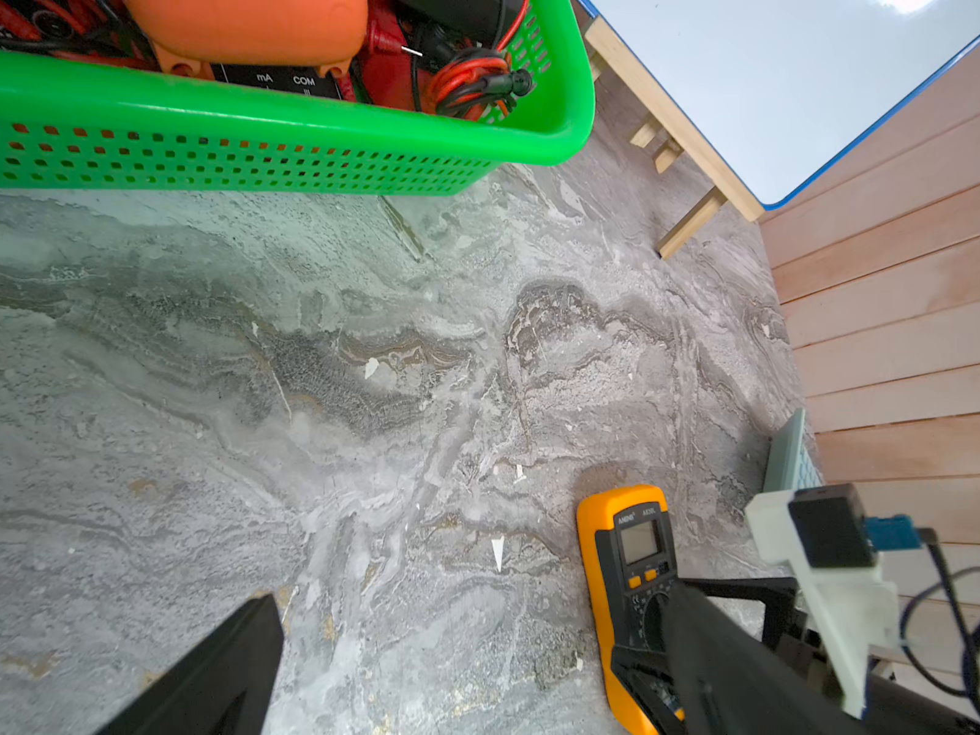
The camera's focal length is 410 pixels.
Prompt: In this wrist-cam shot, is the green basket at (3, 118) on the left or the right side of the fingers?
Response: Left, no doubt.

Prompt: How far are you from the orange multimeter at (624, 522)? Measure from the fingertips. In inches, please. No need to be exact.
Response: I estimate 8 in.

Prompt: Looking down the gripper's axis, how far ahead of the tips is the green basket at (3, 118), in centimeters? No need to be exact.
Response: Close to 6 cm.

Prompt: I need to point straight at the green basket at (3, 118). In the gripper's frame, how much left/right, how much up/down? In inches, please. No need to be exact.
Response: Shift 5 in left and 4 in up.

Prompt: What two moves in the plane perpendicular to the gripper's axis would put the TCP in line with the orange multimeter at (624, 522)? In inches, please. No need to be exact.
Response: Move 4 in right and 5 in down.

